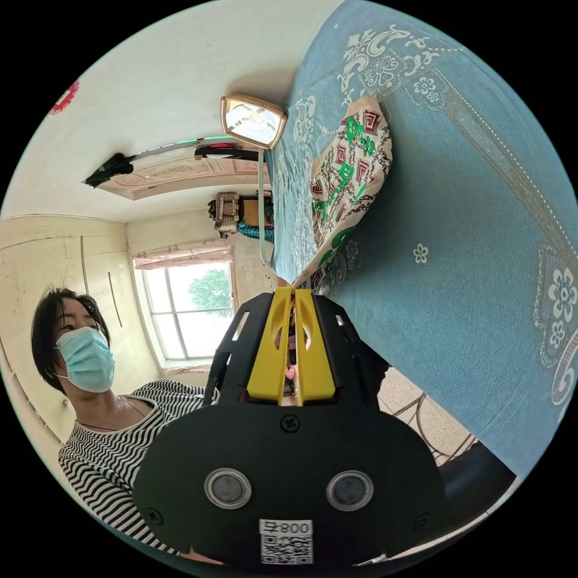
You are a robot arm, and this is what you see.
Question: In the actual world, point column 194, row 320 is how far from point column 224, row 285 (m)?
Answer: About 1.21 m.

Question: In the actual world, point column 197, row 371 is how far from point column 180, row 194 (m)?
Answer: roughly 3.80 m

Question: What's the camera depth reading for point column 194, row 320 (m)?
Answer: It's 3.70 m away.

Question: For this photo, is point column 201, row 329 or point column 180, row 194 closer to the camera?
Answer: The closer one is point column 180, row 194.

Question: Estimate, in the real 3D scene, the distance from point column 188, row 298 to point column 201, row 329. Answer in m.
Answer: The distance is about 0.83 m.

